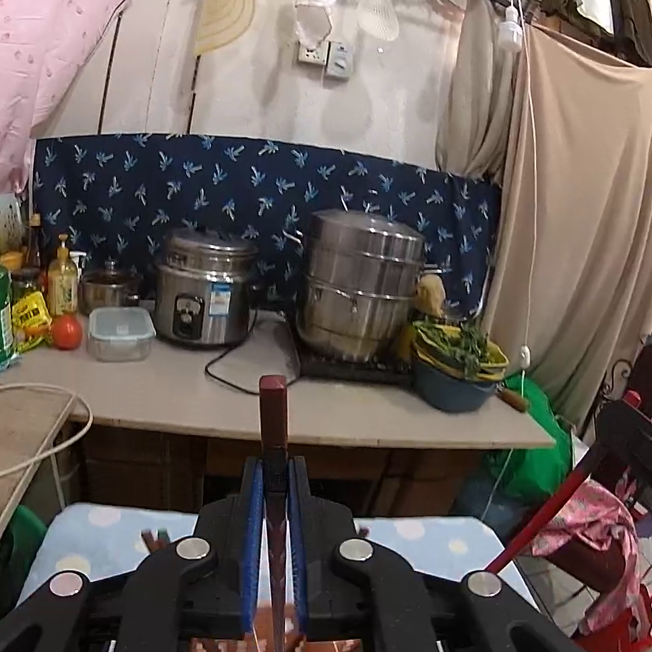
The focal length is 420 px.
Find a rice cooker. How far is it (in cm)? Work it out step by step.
Location: (207, 290)
Edge pixels: (156, 285), (249, 293)
Span in pixels = √((249 − 156)² + (293 − 285)²) = 93 px
True span ≈ 21.8 cm
Distance = focal length × true span / span in pixels = 420 × 21.8 / 93 = 98.5 cm
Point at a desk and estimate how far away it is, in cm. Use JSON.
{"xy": [85, 550], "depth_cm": 45.9}
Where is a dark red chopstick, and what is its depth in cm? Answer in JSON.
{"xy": [274, 449], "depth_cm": 10.8}
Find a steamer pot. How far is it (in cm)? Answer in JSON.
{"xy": [362, 284], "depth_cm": 85.1}
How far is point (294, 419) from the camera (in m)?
0.774
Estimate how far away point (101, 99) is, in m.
1.011
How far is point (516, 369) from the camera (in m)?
1.049
